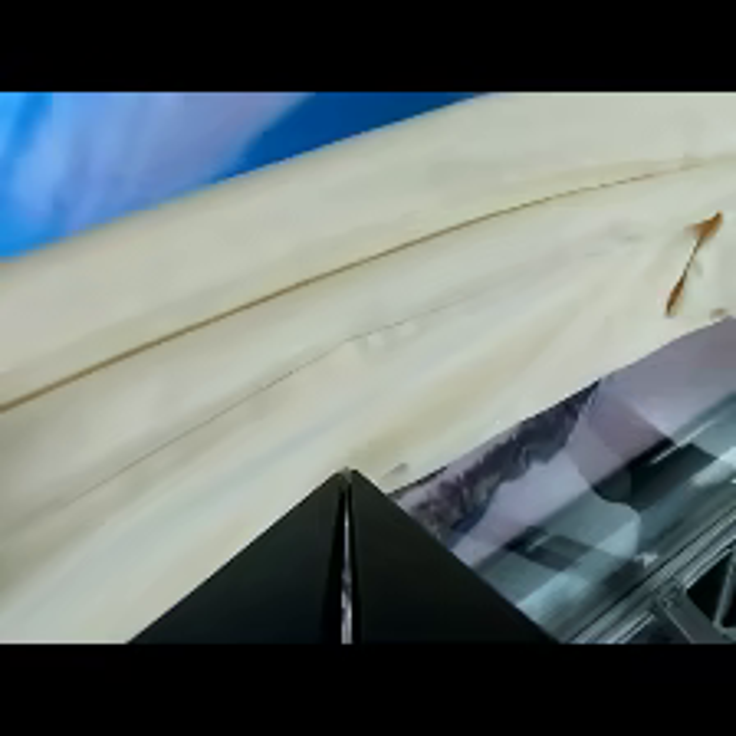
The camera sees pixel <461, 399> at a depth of 40.1 cm.
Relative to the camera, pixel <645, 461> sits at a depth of 57.5 cm.
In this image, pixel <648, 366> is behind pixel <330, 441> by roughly 16.3 cm.
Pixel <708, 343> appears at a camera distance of 55.3 cm.
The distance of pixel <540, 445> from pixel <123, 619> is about 27.1 cm.
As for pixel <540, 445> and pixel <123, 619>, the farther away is pixel <540, 445>.
